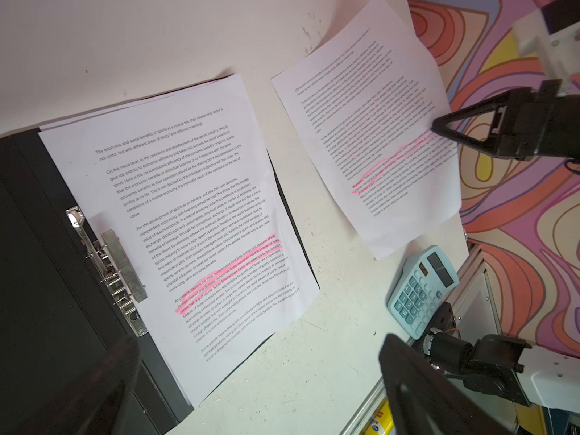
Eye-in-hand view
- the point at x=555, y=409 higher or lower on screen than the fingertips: lower
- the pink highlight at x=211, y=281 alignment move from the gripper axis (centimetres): left 4.9, down 10.7
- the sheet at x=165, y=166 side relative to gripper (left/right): left
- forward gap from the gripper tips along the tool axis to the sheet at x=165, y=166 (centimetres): 19.7
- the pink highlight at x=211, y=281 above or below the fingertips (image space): above
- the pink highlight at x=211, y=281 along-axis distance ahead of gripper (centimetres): 16.2
